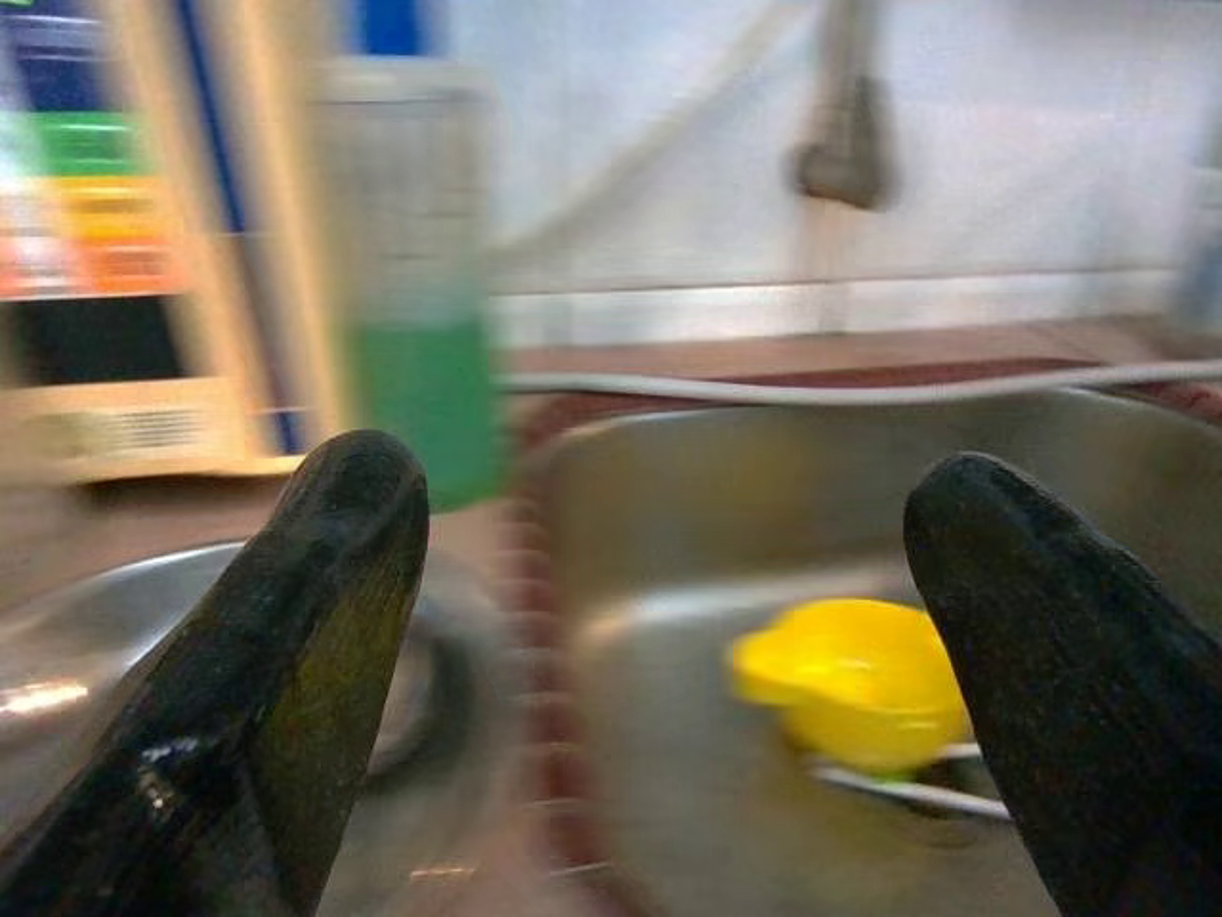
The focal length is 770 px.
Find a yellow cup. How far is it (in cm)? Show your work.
Position in the image: (860, 679)
Opposite edges: (816, 602), (877, 775)
Size in pixels = √((877 − 816)² + (775 − 602)²) = 183 px
Physical size ≈ 9.5 cm
Distance from the camera = focal length × physical size ÷ size in pixels = 770 × 9.5 ÷ 183 = 40.0 cm
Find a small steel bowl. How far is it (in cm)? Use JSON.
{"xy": [96, 614], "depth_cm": 22.5}
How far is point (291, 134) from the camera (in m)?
0.254
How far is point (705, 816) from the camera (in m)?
0.365
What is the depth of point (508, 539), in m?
0.313
